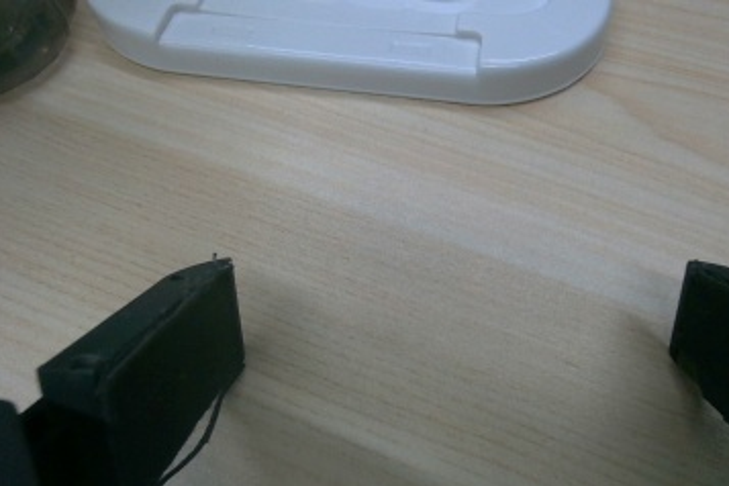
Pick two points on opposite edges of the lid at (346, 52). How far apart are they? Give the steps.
Actual span ≈ 14.7 cm
Opposite edges: (119, 52), (601, 52)
Span in pixels = 601 - 119 = 482 px
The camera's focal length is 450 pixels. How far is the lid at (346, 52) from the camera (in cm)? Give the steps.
Distance = focal length × actual span / span in pixels = 450 × 14.7 / 482 = 13.7 cm
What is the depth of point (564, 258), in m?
0.11
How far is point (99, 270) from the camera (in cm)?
10.7
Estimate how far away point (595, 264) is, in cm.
10.7
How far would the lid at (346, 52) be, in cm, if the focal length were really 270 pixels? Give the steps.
Distance = focal length × actual span / span in pixels = 270 × 14.7 / 482 = 8.2 cm
